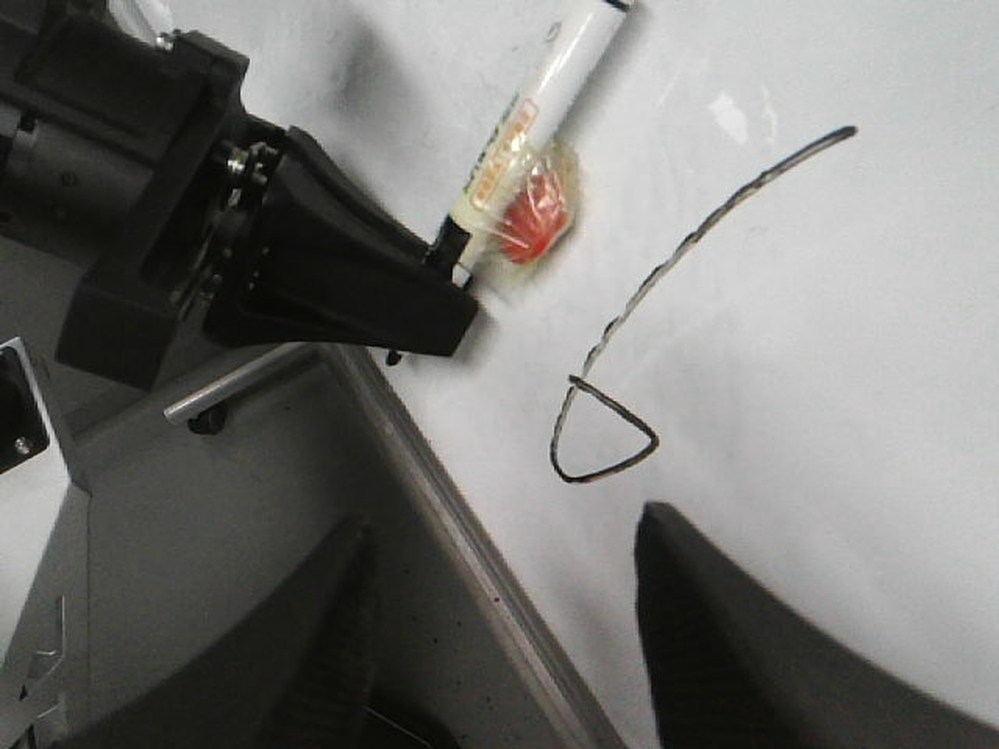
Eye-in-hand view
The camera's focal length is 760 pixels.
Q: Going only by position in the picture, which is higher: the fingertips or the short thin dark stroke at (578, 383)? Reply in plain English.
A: The short thin dark stroke at (578, 383) is higher in the picture.
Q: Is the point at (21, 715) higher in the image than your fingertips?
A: No.
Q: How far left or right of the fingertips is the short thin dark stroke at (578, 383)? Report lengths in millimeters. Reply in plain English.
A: The lateral move that lines the hand up with the short thin dark stroke at (578, 383) is 24 mm to the right.
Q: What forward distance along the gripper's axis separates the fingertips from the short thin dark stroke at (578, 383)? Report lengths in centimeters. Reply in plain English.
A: Looking down the gripper's axis, the fingertips are behind the short thin dark stroke at (578, 383) by 12.0 cm.
